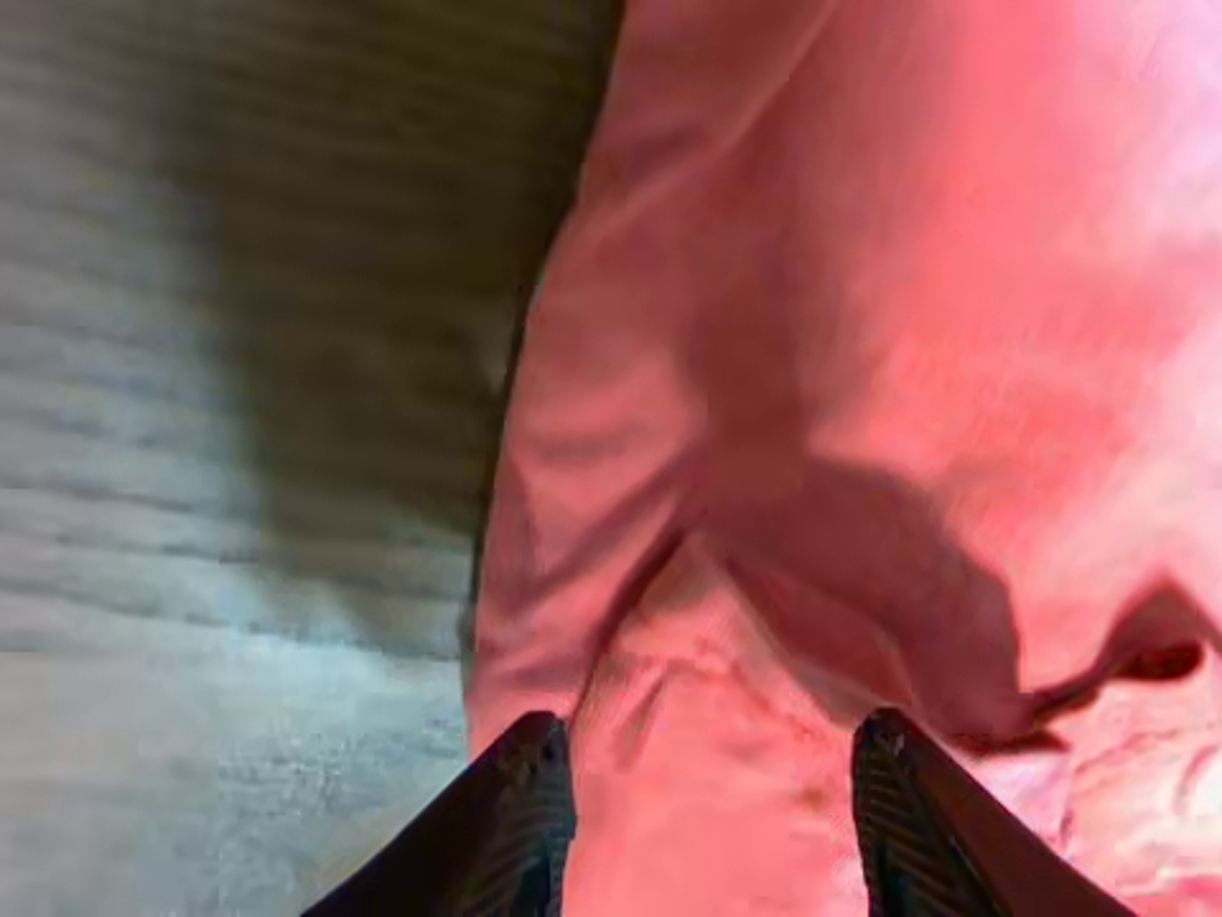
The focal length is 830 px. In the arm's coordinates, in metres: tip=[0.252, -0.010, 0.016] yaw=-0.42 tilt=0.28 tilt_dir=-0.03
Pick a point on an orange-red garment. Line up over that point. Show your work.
Orange-red garment: at (1017, 266)
Going straight down, the gripper lands at: (663, 647)
Offset right in the picture ≈ 0.051 m
Offset up in the picture ≈ 0.051 m
Picture right, in the arm's axes = (cos(yaw), sin(yaw)) = (cos(-0.42), sin(-0.42)) = (0.913, -0.408)
Picture up, in the arm's axes = (-sin(yaw), cos(yaw)) = (0.408, 0.913)
Move = offset right * picture right + offset up * picture up = 0.051 * (0.913, -0.408) + 0.051 * (0.408, 0.913) = (0.067, 0.026) m
Goal = tip + move = (0.252, -0.010) + (0.067, 0.026) = (0.319, 0.016) m
Length of the move = sqrt(0.067^2 + 0.026^2) = 0.072 m
Lined up already (within 0.02 m)? 0.072 >= 0.02, so no
